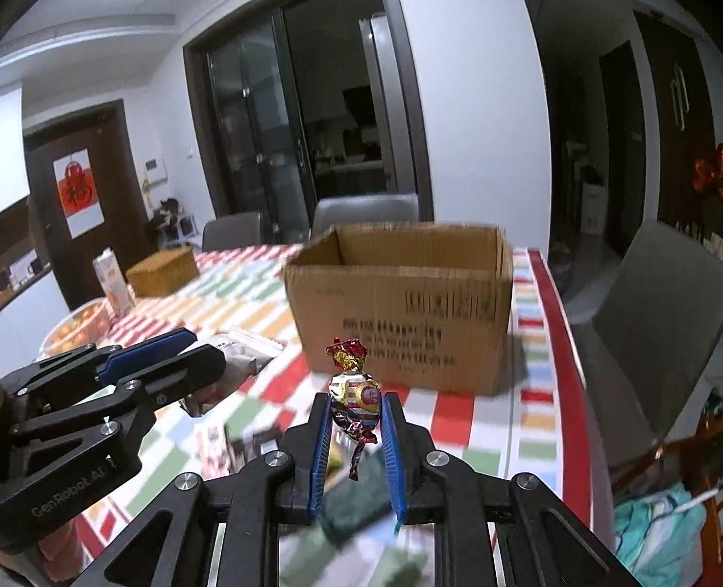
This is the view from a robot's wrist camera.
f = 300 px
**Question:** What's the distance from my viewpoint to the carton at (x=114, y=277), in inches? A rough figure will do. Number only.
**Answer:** 26

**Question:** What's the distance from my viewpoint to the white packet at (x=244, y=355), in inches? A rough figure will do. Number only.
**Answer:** 6

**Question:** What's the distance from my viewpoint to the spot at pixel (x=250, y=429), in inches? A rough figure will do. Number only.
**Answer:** 12

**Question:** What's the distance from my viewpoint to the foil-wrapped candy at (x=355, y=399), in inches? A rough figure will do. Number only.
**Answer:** 5

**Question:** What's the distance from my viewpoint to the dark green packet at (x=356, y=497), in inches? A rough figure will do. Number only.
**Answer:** 8

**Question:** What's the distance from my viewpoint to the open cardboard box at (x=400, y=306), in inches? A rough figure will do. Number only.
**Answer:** 11

